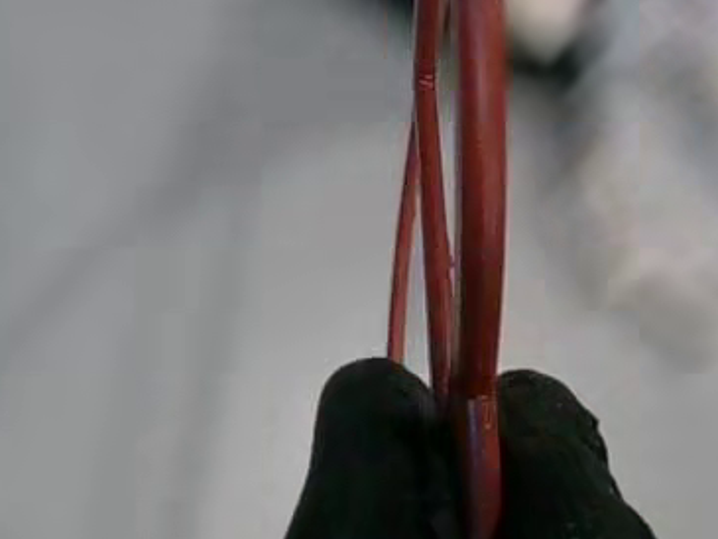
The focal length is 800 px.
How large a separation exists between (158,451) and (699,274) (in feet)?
0.74

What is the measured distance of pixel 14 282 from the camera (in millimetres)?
237

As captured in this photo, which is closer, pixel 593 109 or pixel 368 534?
pixel 368 534

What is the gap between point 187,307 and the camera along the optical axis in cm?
25.2

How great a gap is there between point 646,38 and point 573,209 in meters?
0.07

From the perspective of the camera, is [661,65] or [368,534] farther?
[661,65]

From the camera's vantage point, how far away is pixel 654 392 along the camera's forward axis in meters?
0.31

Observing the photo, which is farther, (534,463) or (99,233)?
(99,233)

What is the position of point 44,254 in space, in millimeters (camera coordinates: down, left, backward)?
(-4, 95, -245)

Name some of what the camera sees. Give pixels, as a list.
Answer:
- thin red wire hanger (457, 107)

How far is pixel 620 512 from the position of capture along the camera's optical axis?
6.6 centimetres

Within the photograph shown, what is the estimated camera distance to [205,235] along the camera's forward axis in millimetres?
271

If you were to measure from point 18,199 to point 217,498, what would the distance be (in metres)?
0.11

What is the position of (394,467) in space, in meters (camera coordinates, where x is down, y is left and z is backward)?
(0.018, -0.003, -0.070)

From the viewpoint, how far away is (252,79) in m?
0.32

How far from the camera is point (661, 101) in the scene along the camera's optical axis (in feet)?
1.06

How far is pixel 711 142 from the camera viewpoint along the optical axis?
313 mm

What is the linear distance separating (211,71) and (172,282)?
0.321ft
